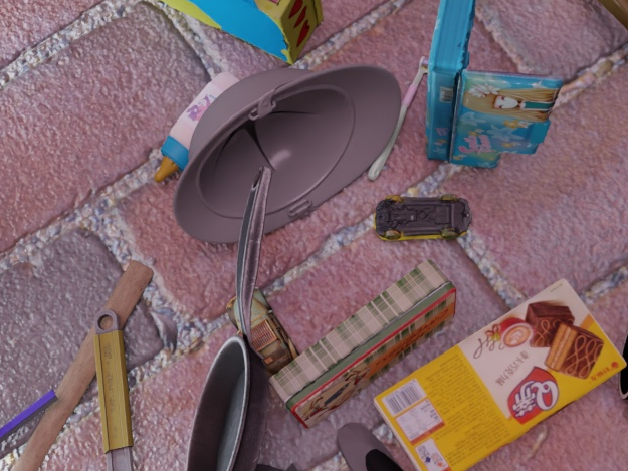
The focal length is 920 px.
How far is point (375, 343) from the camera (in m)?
0.916
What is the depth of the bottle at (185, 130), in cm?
104.6
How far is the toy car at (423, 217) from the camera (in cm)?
100.0
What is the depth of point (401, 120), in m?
1.025
